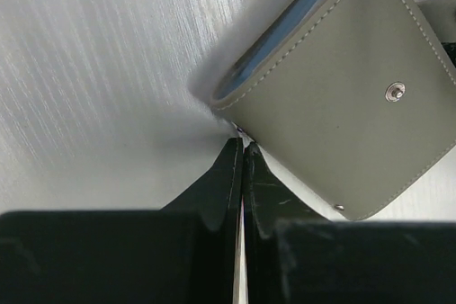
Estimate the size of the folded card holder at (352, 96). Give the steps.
Physical span ≈ 7.7 cm
Edge pixels: (282, 164), (427, 19)
Apparent span = sqrt((427 - 282)^2 + (164 - 19)^2) = 205 px
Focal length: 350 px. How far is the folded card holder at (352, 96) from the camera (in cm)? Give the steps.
Depth = focal length * physical span / apparent span = 350 * 7.7 / 205 = 13.1 cm
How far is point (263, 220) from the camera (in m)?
0.070
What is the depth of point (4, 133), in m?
0.115
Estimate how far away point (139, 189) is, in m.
0.139
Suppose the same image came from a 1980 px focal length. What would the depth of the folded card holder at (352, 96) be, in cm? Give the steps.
Depth = focal length * physical span / apparent span = 1980 * 7.7 / 205 = 74.4 cm
